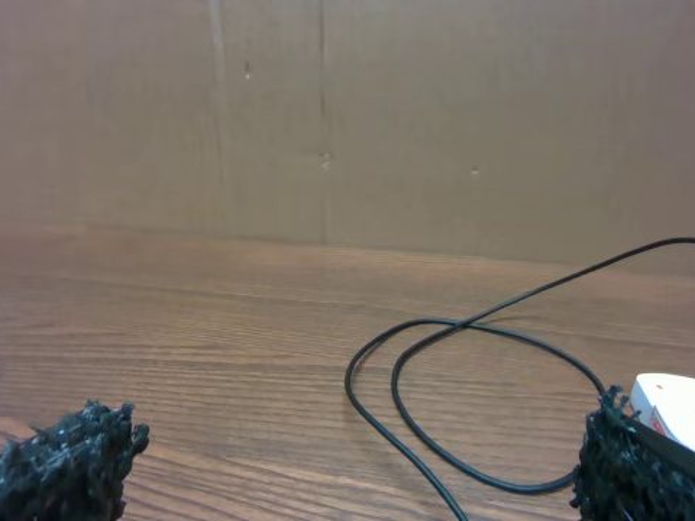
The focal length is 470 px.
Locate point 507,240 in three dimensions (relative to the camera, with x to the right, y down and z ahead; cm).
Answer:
(20.9, -2.6, 60.5)

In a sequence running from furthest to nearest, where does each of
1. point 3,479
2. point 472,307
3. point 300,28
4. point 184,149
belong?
point 184,149, point 300,28, point 472,307, point 3,479

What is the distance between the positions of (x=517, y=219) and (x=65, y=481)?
1.918ft

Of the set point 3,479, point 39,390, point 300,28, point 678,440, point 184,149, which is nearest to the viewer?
point 3,479

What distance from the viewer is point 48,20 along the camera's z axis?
62.7 centimetres

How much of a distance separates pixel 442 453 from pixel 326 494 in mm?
84

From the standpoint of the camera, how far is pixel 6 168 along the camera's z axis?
73.5cm

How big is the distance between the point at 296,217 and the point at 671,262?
1.596 feet

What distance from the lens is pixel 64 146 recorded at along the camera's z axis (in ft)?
2.287

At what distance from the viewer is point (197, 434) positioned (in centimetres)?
34.5

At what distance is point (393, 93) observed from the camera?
568 millimetres

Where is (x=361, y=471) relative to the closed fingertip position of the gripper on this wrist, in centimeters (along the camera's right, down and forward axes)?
(0.7, 10.6, 21.8)

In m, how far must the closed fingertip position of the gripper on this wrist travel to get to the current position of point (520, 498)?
0.251

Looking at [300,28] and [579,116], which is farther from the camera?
[300,28]

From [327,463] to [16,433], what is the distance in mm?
232

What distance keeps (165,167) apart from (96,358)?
1.082 ft

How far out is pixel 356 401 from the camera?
367mm

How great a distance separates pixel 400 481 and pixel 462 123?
1.364 ft

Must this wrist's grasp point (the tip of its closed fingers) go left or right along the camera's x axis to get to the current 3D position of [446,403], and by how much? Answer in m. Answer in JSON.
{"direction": "right", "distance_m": 0.076}

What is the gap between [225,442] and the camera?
339mm

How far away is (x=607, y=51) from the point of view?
496 mm

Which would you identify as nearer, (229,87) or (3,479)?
(3,479)

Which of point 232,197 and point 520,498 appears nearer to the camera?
point 520,498

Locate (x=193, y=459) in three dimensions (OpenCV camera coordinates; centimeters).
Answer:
(-10.6, 13.7, 32.5)

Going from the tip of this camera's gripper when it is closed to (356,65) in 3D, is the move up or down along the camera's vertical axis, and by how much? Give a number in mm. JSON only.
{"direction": "up", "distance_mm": 270}

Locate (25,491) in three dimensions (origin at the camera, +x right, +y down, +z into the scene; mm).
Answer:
(-46, 33, 67)

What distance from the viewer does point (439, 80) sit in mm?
550
